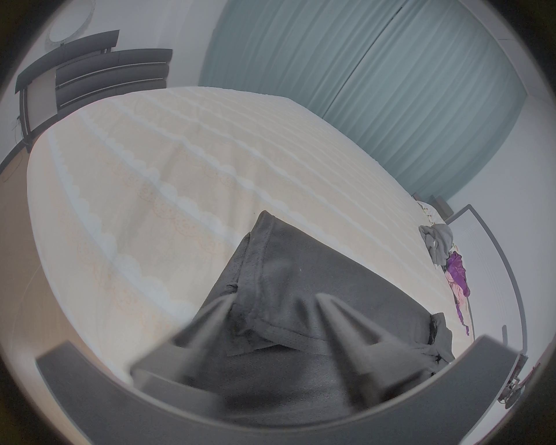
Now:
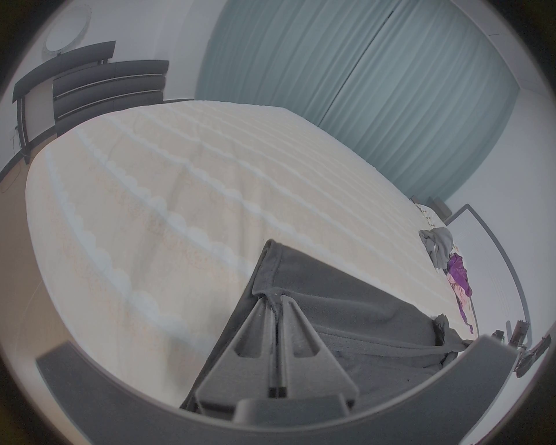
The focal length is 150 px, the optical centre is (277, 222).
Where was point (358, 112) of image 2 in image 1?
[363, 105]
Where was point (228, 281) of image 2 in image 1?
[214, 250]
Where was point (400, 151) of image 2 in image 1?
[404, 147]
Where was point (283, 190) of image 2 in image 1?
[279, 170]
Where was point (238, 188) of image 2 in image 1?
[233, 165]
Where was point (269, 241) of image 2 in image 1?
[263, 212]
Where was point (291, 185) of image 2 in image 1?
[288, 167]
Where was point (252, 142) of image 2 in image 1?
[251, 125]
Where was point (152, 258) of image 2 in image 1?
[140, 224]
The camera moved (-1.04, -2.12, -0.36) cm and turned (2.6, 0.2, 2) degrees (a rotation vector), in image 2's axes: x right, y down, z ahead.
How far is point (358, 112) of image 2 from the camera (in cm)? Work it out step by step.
In image 1: (363, 105)
Lens distortion: too large to triangulate
Estimated depth ≈ 103.0 cm
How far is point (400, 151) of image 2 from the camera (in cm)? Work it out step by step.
In image 1: (404, 147)
Lens distortion: too large to triangulate
Estimated depth ≈ 107.9 cm
